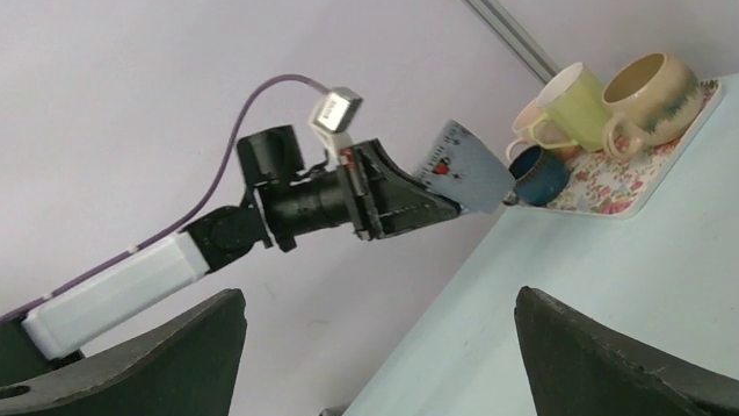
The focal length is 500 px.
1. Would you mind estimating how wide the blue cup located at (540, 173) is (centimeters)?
8.0 cm
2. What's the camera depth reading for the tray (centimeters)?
64.7 cm
